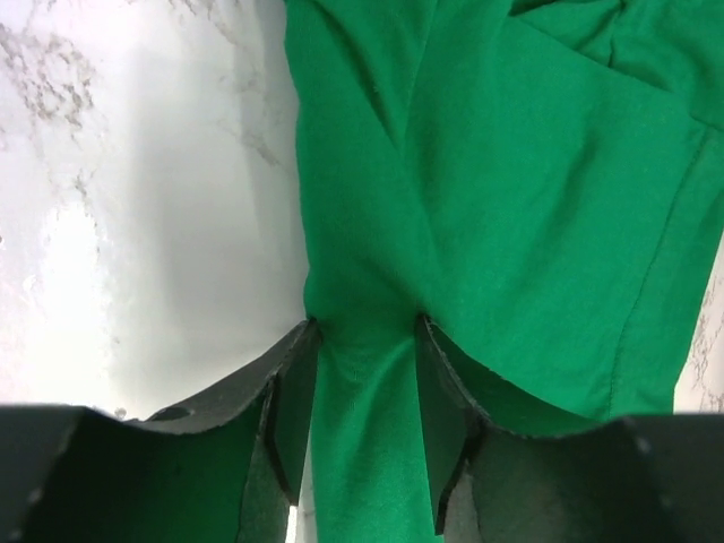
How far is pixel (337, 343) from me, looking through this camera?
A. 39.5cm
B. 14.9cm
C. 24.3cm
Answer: B
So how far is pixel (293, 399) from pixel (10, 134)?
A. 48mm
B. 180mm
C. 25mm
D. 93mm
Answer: D
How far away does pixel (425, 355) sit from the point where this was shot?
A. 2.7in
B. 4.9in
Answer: B
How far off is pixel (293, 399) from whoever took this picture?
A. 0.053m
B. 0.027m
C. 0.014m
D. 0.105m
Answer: D
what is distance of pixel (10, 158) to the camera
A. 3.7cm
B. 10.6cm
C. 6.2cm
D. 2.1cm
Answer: B
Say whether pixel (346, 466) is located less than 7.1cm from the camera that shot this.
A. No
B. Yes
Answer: A
